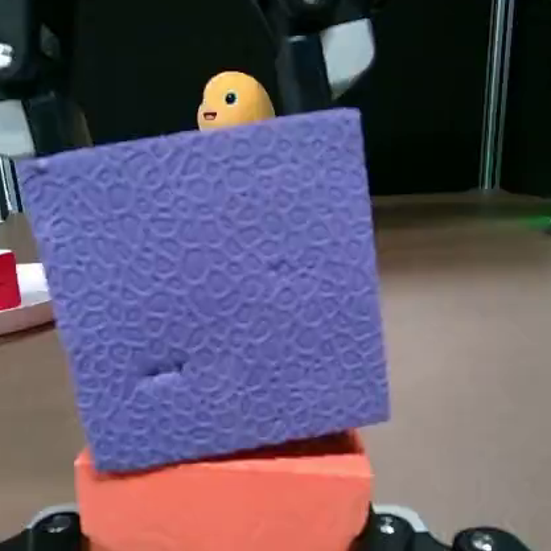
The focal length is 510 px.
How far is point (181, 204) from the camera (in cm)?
8.3
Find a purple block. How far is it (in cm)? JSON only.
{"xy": [209, 257], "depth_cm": 8.5}
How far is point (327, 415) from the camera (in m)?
0.094
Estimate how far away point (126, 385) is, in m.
0.089
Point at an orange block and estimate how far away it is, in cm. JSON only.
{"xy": [242, 534], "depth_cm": 9.8}
